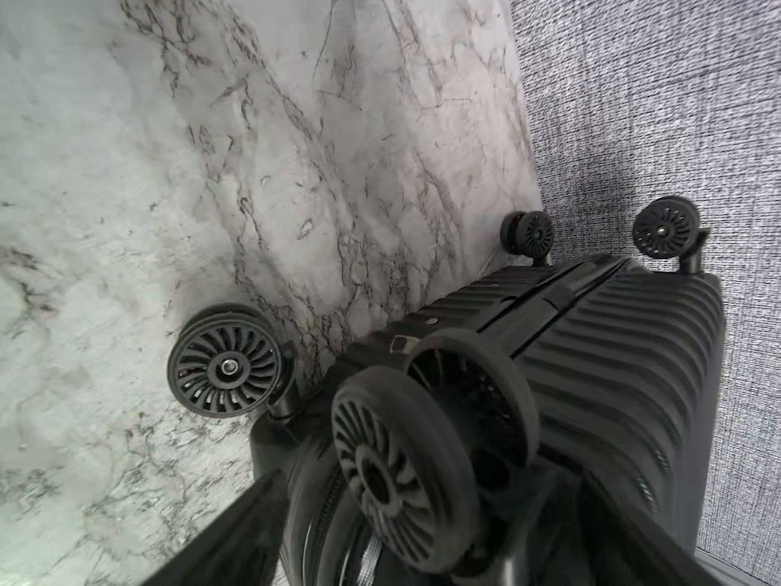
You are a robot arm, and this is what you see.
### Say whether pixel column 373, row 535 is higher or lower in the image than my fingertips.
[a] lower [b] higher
[a] lower

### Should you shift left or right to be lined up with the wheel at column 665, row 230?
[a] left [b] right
[b] right

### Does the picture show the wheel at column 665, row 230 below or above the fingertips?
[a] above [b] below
[a] above

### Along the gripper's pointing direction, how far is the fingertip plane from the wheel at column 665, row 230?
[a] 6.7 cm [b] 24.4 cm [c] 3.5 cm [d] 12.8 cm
[b] 24.4 cm

